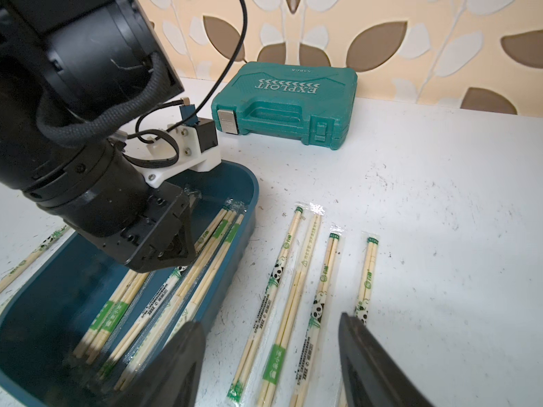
### Please give the horizontal and the vertical move that line up the jaws with the green tool case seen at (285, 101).
A. right: 3.0 cm, up: 5.6 cm
B. left: 3.0 cm, up: 5.6 cm
C. right: 3.0 cm, down: 5.6 cm
D. left: 3.0 cm, down: 5.6 cm
A

### The distance from the gripper fingertips to the smooth plastic tray seen at (46, 318) is what?
A. 12.7 cm
B. 25.3 cm
C. 6.4 cm
B

